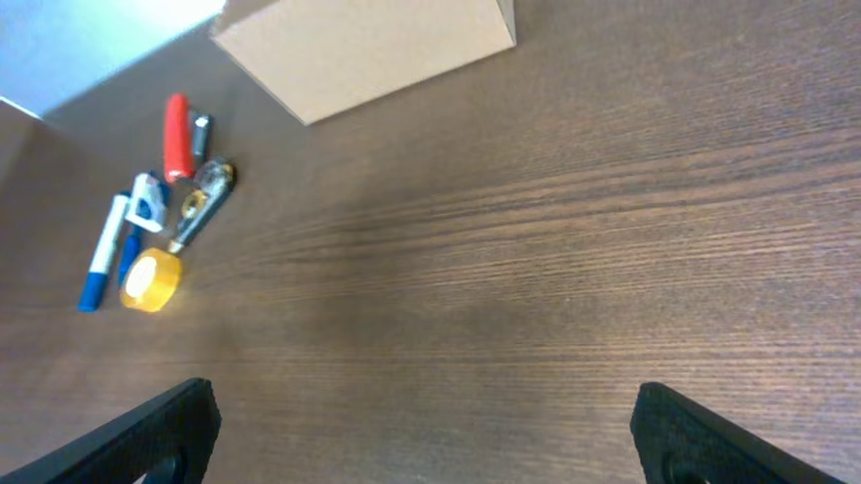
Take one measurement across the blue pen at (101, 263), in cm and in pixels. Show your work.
Real span ≈ 13.4 cm
Edges: (87, 311), (123, 193)
Span in pixels = √((123 - 87)² + (311 - 193)²) = 123 px
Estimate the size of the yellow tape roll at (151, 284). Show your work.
Real span ≈ 5.4 cm
Edges: (137, 308), (166, 252)
Span in pixels = √((166 - 137)² + (308 - 252)²) = 63 px
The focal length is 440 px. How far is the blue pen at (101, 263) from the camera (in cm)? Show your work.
Depth = focal length · real span / span in pixels = 440 · 13.4 / 123 = 47.9 cm
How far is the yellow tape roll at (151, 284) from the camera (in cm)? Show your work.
Depth = focal length · real span / span in pixels = 440 · 5.4 / 63 = 37.7 cm
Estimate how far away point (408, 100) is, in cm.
33.7
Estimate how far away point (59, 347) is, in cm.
44.5
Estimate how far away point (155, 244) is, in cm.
43.4
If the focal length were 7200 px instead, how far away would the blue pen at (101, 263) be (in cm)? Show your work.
Depth = focal length · real span / span in pixels = 7200 · 13.4 / 123 = 784.4 cm
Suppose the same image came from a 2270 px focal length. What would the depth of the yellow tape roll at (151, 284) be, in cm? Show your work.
Depth = focal length · real span / span in pixels = 2270 · 5.4 / 63 = 194.6 cm
